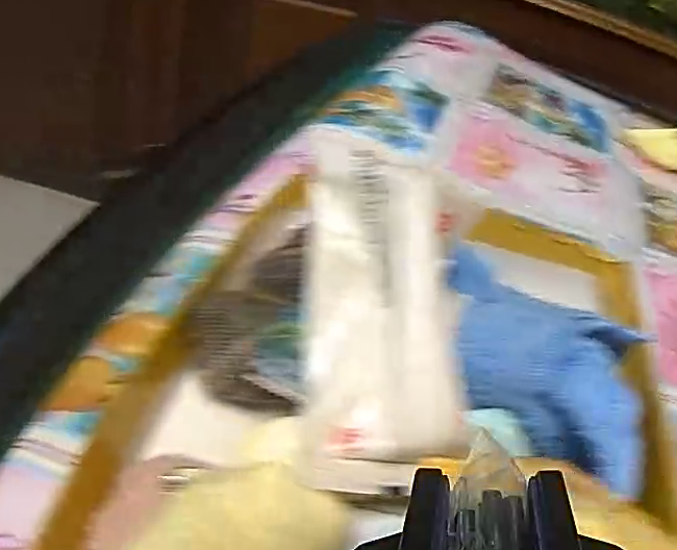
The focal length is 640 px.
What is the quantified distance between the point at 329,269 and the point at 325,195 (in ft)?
0.09

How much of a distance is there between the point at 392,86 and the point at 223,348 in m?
0.35

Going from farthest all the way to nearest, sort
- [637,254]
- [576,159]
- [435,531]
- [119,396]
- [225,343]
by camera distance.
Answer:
1. [576,159]
2. [637,254]
3. [225,343]
4. [119,396]
5. [435,531]

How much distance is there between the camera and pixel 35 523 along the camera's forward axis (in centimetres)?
19.7

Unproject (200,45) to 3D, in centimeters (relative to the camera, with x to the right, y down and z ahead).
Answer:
(-35.7, -56.0, 149.1)

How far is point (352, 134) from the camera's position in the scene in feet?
1.46

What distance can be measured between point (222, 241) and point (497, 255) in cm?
14.4

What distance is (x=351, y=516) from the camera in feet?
0.54

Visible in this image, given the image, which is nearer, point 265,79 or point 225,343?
point 225,343

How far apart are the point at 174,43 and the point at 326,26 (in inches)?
14.95

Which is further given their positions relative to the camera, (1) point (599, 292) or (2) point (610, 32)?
(2) point (610, 32)

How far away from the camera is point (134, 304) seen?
291mm

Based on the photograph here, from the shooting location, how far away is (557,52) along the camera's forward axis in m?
1.27

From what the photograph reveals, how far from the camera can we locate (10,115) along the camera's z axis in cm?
156.1

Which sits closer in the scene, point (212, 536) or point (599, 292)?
point (212, 536)

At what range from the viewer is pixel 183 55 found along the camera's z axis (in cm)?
150.0

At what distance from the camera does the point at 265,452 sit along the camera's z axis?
179mm

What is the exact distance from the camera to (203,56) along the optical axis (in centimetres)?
150.9

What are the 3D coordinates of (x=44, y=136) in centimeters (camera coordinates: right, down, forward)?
(-80.2, -37.5, 157.3)

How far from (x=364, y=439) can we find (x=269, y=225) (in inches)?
6.28

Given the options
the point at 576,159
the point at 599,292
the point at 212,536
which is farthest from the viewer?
the point at 576,159

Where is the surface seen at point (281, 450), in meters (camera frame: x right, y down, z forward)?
(-0.017, 0.050, 0.180)

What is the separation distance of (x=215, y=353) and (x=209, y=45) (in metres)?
1.42
